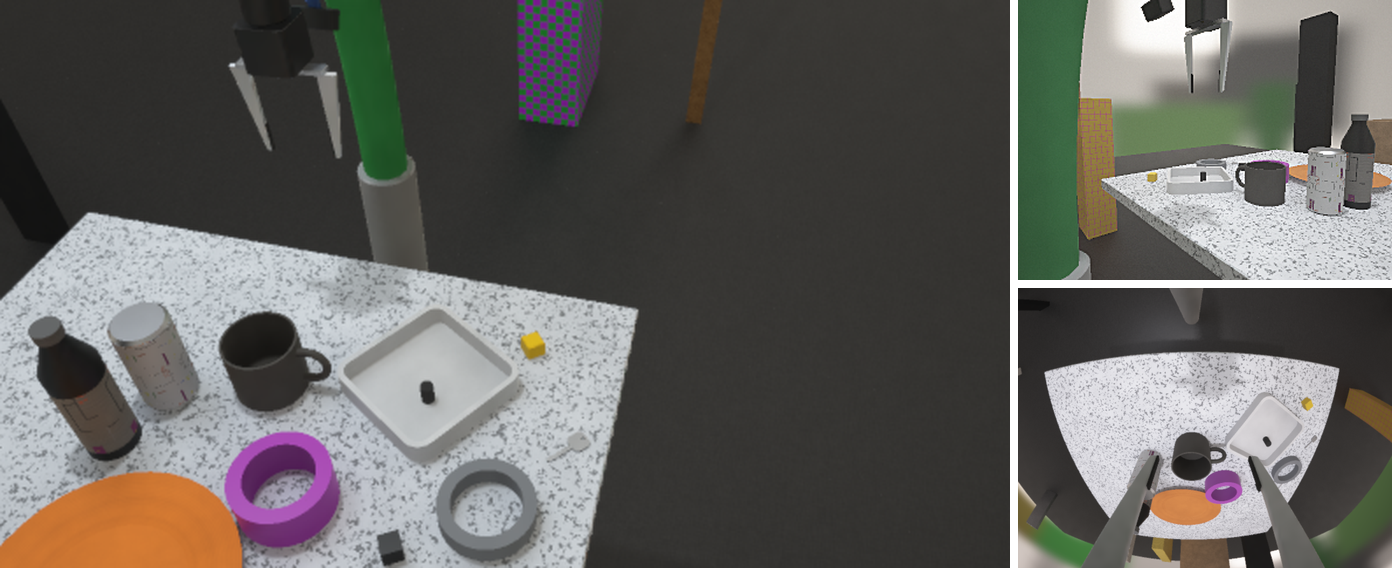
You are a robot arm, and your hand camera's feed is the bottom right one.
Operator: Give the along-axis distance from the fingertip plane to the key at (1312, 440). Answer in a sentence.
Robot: The forward distance from the fingertips along the gripper's axis to the key at (1312, 440) is 9.5 inches.
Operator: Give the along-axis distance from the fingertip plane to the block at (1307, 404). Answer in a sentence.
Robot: The forward distance from the fingertips along the gripper's axis to the block at (1307, 404) is 8.5 inches.
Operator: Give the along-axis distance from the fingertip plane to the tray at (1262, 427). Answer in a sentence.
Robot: The forward distance from the fingertips along the gripper's axis to the tray at (1262, 427) is 9.2 inches.
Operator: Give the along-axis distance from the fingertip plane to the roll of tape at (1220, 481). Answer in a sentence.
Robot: The forward distance from the fingertips along the gripper's axis to the roll of tape at (1220, 481) is 7.6 inches.
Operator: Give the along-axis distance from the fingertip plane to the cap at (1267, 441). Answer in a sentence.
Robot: The forward distance from the fingertips along the gripper's axis to the cap at (1267, 441) is 8.3 inches.
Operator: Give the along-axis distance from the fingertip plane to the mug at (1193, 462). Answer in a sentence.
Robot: The forward distance from the fingertips along the gripper's axis to the mug at (1193, 462) is 8.5 inches.
